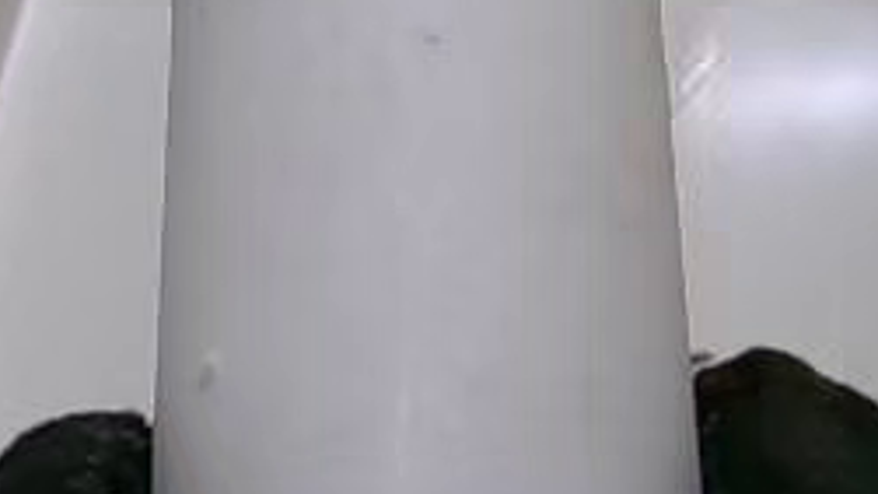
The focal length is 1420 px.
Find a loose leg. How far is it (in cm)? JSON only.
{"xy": [425, 366], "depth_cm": 7.7}
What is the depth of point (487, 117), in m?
0.08
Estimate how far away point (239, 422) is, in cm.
8.0
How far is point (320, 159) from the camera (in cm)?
8.3
